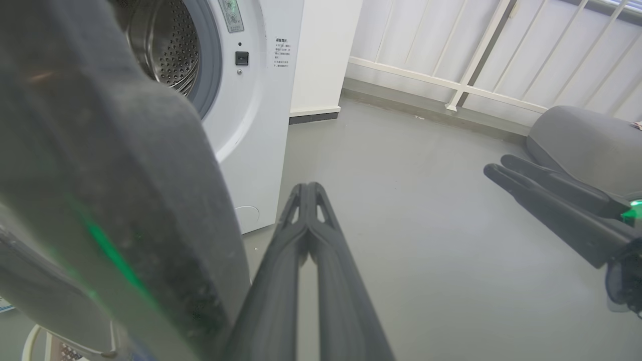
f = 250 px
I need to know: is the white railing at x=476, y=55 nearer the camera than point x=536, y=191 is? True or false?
false
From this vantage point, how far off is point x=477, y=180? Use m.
1.17 meters
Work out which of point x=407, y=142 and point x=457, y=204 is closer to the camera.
point x=457, y=204
